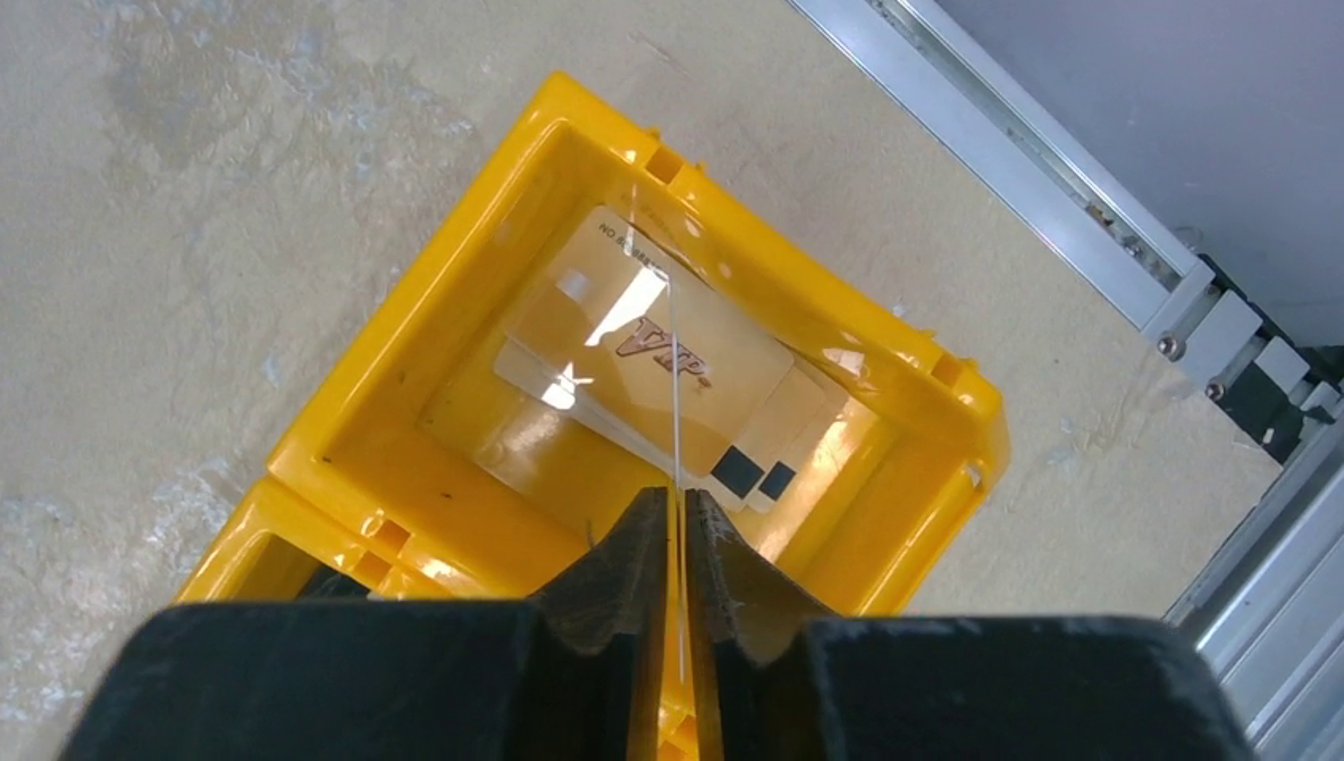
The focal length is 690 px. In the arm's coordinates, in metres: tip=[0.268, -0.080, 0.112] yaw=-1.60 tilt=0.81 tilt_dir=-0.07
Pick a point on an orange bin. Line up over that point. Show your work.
Orange bin: at (382, 381)
Going straight down, the gripper lands at: (665, 465)
Error right in the image ~ -0.070 m
Error up in the image ~ 0.028 m
Image right, in the arm's axes = (cos(yaw), sin(yaw)) = (cos(-1.60), sin(-1.60)) = (-0.029, -1.000)
Image up, in the arm's axes = (-sin(yaw), cos(yaw)) = (1.000, -0.029)
Move = error right * image right + error up * image up = -0.070 * (-0.029, -1.000) + 0.028 * (1.000, -0.029) = (0.030, 0.069) m
Target = tip + move = (0.268, -0.080) + (0.030, 0.069) = (0.298, -0.011) m
Distance to move = sqrt(0.030**2 + 0.069**2) = 0.075 m
Lined up before moving (within 0.02 m)? 0.075 >= 0.02, so no
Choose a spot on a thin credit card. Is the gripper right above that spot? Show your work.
Thin credit card: at (675, 397)
Going straight down, the gripper lands at: (665, 465)
Error right in the image ~ 0.003 m
Error up in the image ~ 0.024 m
Image right, in the arm's axes = (cos(yaw), sin(yaw)) = (cos(-1.60), sin(-1.60)) = (-0.029, -1.000)
Image up, in the arm's axes = (-sin(yaw), cos(yaw)) = (1.000, -0.029)
Move = error right * image right + error up * image up = 0.003 * (-0.029, -1.000) + 0.024 * (1.000, -0.029) = (0.024, -0.004) m
Target = tip + move = (0.268, -0.080) + (0.024, -0.004) = (0.292, -0.084) m
Distance to move = sqrt(0.024**2 + (-0.004)**2) = 0.024 m
Lined up (within 0.02 m)? 0.024 >= 0.02, so no
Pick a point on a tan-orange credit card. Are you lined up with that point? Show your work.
Tan-orange credit card: at (664, 355)
Going straight down, the gripper lands at: (665, 465)
Error right in the image ~ 0.000 m
Error up in the image ~ 0.038 m
Image right, in the arm's axes = (cos(yaw), sin(yaw)) = (cos(-1.60), sin(-1.60)) = (-0.029, -1.000)
Image up, in the arm's axes = (-sin(yaw), cos(yaw)) = (1.000, -0.029)
Move = error right * image right + error up * image up = 0.000 * (-0.029, -1.000) + 0.038 * (1.000, -0.029) = (0.038, -0.001) m
Target = tip + move = (0.268, -0.080) + (0.038, -0.001) = (0.306, -0.081) m
Distance to move = sqrt(0.038**2 + (-0.001)**2) = 0.038 m
Lined up (within 0.02 m)? 0.038 >= 0.02, so no
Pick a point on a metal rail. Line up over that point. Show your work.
Metal rail: at (1030, 175)
Going straight down, the gripper lands at: (665, 465)
Error right in the image ~ 0.145 m
Error up in the image ~ 0.111 m
Image right, in the arm's axes = (cos(yaw), sin(yaw)) = (cos(-1.60), sin(-1.60)) = (-0.029, -1.000)
Image up, in the arm's axes = (-sin(yaw), cos(yaw)) = (1.000, -0.029)
Move = error right * image right + error up * image up = 0.145 * (-0.029, -1.000) + 0.111 * (1.000, -0.029) = (0.107, -0.148) m
Target = tip + move = (0.268, -0.080) + (0.107, -0.148) = (0.375, -0.228) m
Distance to move = sqrt(0.107**2 + (-0.148)**2) = 0.183 m
Lined up before moving (within 0.02 m)? 0.183 >= 0.02, so no
